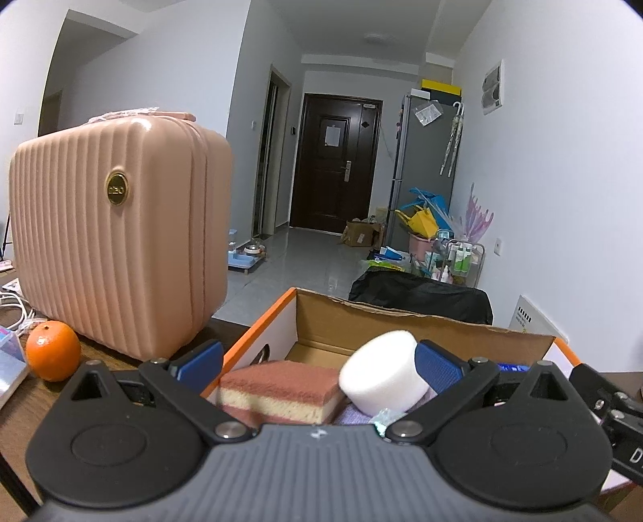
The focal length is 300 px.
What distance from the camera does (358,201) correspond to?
4.43 meters

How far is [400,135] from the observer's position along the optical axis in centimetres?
247.4

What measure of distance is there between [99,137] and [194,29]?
2929 mm

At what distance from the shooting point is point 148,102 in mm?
2214

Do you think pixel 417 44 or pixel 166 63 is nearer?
pixel 166 63

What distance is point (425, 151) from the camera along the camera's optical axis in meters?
2.46

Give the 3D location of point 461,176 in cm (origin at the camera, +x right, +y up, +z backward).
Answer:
(119.5, 78.5, -226.3)

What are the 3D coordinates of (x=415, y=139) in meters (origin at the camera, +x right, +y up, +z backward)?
(0.859, 1.161, -2.440)

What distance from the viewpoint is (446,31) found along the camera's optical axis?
2.04 meters

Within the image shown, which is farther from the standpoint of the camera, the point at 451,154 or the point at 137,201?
the point at 451,154

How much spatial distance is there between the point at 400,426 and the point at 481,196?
2.07m

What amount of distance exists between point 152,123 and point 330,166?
4389mm

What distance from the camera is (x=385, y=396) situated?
170 mm

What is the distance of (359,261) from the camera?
11.063 ft

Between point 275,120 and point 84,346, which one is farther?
point 275,120

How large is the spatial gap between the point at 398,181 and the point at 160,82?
2447mm

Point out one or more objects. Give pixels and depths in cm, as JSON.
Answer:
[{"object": "white foam cylinder", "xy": [381, 371], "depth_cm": 17.9}, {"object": "pink ribbed suitcase", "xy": [116, 241], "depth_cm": 20.6}, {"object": "purple cloth", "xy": [351, 413], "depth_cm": 18.3}, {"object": "orange-edged cardboard box", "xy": [402, 321], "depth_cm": 31.2}, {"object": "pink-and-yellow layered sponge", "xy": [277, 391], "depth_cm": 16.7}]

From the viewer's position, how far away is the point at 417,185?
2560 mm
